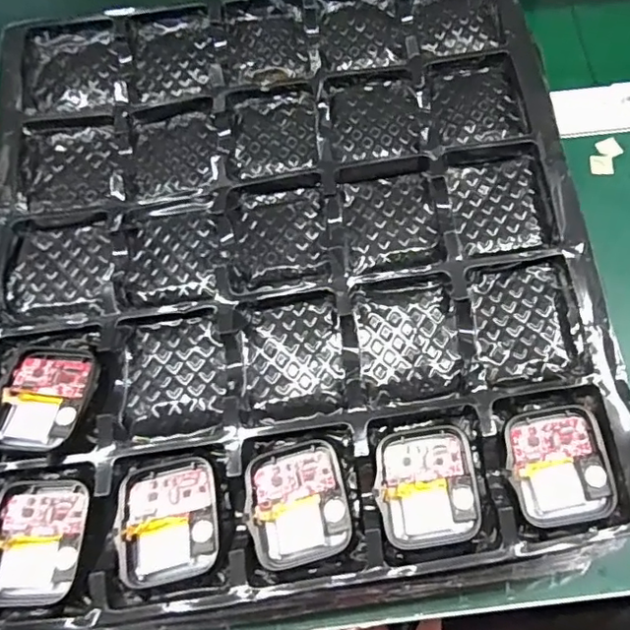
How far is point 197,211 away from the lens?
0.892 feet

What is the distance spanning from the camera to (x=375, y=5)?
0.969ft

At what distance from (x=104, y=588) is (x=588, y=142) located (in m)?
0.391

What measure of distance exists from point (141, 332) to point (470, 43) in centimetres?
21.5

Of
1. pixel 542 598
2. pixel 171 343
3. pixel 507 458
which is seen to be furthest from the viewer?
pixel 542 598

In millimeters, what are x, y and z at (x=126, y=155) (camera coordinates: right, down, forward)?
(-92, -81, 294)

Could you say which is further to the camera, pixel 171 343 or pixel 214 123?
pixel 214 123

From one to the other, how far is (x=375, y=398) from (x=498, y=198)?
0.106m

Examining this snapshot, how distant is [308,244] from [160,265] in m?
0.070

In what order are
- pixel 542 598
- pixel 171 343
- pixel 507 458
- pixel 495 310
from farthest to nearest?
pixel 542 598 > pixel 171 343 > pixel 495 310 > pixel 507 458

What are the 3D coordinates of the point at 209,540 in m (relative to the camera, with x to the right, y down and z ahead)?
(-0.038, 0.083, 0.217)

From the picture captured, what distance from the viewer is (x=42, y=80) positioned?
312 millimetres

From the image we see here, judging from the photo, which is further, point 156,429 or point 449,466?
point 156,429

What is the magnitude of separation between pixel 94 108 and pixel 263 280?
0.141 meters

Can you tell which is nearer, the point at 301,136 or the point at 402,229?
the point at 402,229

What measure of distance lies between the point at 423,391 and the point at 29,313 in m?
0.177

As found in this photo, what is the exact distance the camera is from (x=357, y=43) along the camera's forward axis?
288mm

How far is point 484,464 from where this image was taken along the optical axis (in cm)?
21.3

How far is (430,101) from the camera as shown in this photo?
26.8 centimetres

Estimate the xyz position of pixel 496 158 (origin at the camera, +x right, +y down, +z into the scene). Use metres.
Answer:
(0.086, -0.074, 0.247)

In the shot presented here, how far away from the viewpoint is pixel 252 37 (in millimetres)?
300

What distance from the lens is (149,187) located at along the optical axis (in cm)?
28.3

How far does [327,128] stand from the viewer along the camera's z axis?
27.2cm
